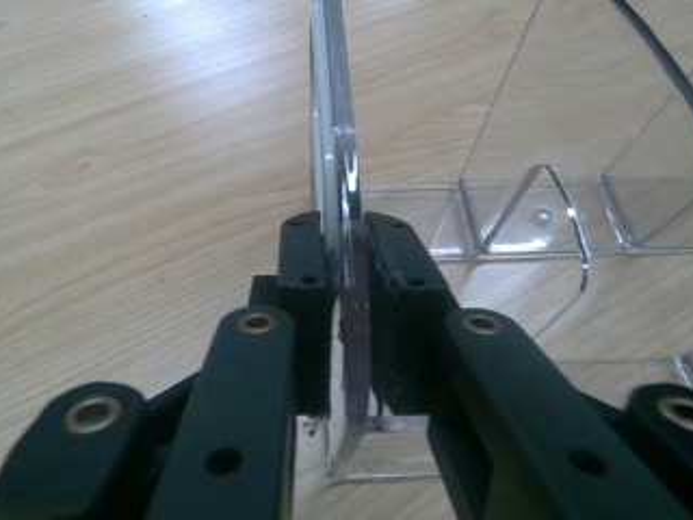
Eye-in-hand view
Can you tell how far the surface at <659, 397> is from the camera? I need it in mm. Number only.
65
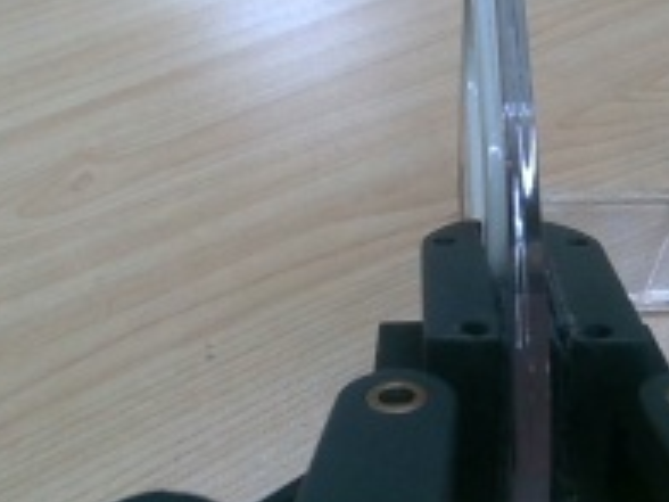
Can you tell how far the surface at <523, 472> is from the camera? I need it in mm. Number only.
80
